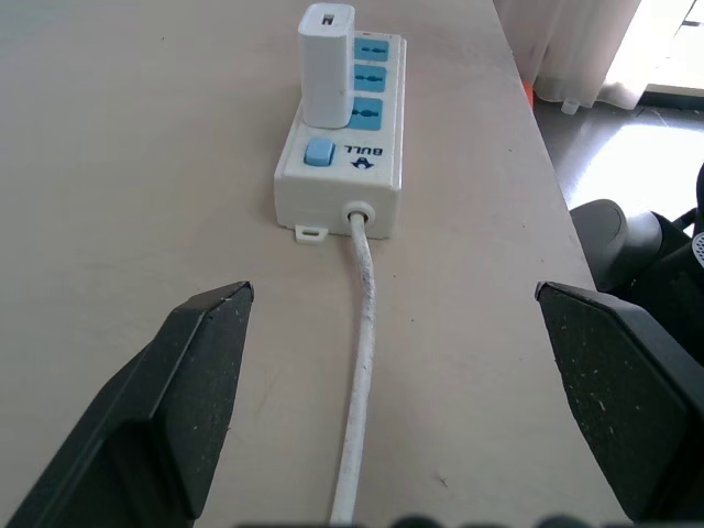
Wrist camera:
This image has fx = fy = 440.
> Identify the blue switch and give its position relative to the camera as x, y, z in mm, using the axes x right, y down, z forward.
(-14, -53, 196)
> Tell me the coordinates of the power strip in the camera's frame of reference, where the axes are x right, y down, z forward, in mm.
(-7, -41, 190)
